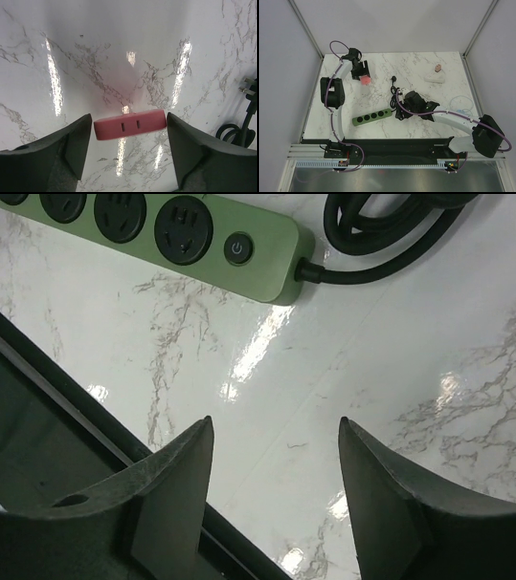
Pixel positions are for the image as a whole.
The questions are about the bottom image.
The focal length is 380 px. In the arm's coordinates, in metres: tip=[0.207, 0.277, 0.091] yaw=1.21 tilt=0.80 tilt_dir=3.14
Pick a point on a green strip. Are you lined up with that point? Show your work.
Green strip: at (148, 219)
Spot straight below the gripper: (321, 394)
Gap right in the picture ≈ -0.094 m
Gap up in the picture ≈ 0.101 m
Picture right, in the arm's axes = (cos(yaw), sin(yaw)) = (cos(1.21), sin(1.21)) = (0.353, 0.936)
Picture up, in the arm's axes = (-sin(yaw), cos(yaw)) = (-0.936, 0.353)
Move = gap right * picture right + gap up * picture up = -0.094 * (0.353, 0.936) + 0.101 * (-0.936, 0.353) = (-0.128, -0.052) m
Target = tip + move = (0.207, 0.277) + (-0.128, -0.052) = (0.079, 0.225) m
Distance to move = sqrt((-0.128)^2 + (-0.052)^2) = 0.138 m
Lined up (within 0.02 m)? 0.138 >= 0.02, so no
